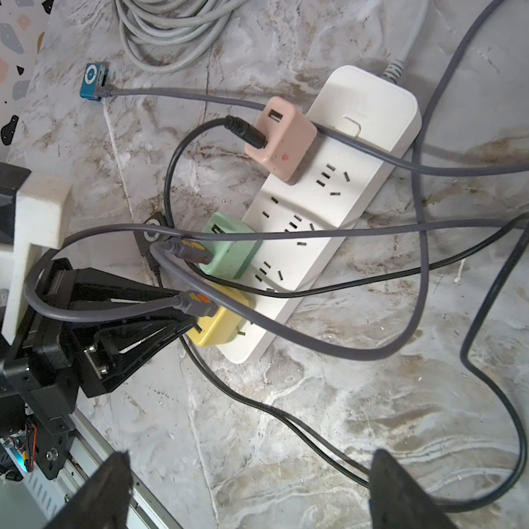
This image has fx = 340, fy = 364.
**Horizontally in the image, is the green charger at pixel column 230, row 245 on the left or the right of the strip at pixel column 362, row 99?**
left

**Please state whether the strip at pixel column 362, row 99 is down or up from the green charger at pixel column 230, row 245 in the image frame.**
up

